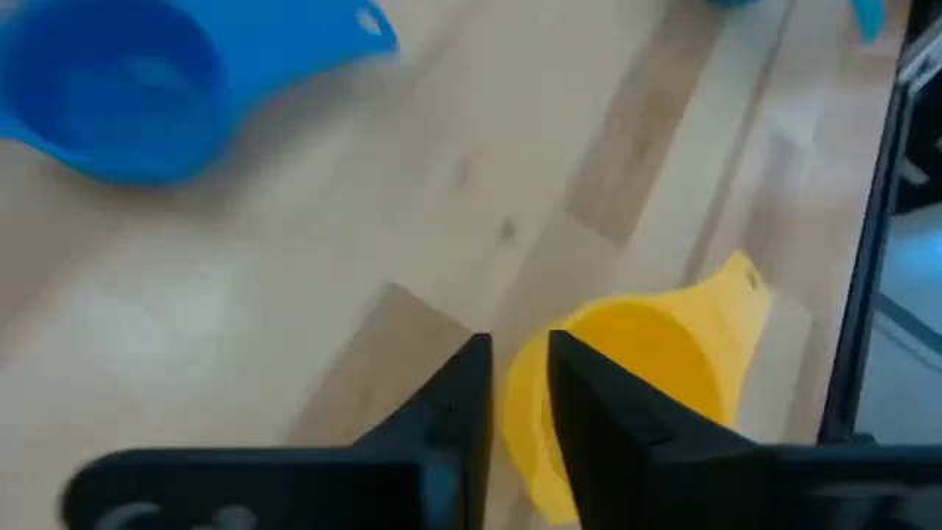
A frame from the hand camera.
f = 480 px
(1) Rotating the picture 90 degrees counterclockwise, which would sit farther right, the yellow measuring cup at 679,336 or the small blue measuring cup at 139,78?
Solution: The yellow measuring cup
(2) If the picture were mirrored vertically, on which side of the yellow measuring cup at 679,336 would the small blue measuring cup at 139,78 show up, left or right?
Solution: Left
(3) Shove the small blue measuring cup at 139,78 away from the yellow measuring cup at 679,336: does it go right or left in this picture?
Solution: Left
